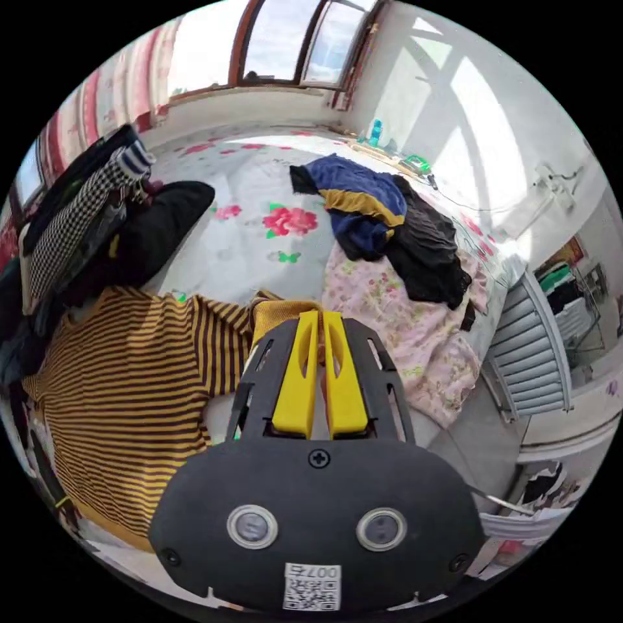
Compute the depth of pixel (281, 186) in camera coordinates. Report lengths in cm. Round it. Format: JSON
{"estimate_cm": 54}
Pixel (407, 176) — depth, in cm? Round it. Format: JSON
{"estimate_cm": 84}
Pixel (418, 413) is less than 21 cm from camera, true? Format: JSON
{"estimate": false}
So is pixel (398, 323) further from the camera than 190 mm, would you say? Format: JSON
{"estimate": true}
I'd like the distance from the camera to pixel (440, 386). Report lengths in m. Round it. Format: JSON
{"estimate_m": 0.32}
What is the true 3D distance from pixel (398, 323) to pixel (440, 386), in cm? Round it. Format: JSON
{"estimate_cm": 17}
